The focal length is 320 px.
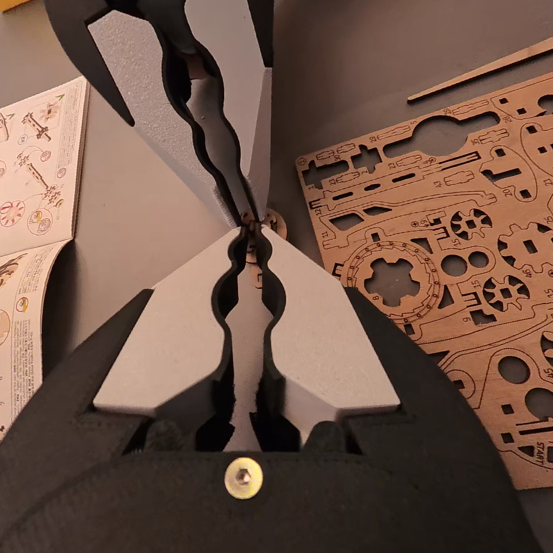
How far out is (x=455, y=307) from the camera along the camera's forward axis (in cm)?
14.4

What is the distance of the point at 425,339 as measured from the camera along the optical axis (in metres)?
0.14

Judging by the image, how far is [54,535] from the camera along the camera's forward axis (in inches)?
1.76

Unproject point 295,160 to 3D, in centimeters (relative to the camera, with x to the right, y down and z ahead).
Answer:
(1.0, -6.9, 18.3)

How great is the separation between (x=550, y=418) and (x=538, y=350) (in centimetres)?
2.4

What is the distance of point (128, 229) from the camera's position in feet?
0.64

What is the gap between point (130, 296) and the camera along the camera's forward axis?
182 millimetres

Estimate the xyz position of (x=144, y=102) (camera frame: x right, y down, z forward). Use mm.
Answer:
(-56, -74, 126)

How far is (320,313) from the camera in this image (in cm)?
8.9

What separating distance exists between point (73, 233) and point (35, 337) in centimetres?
7.1

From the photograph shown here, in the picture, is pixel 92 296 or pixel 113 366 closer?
pixel 113 366

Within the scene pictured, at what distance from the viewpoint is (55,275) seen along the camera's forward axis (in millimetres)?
198

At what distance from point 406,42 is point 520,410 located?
19.9 cm

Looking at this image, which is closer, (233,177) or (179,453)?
(179,453)

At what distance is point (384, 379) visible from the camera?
73mm

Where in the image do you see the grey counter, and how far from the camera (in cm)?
(129,165), 21.1 cm
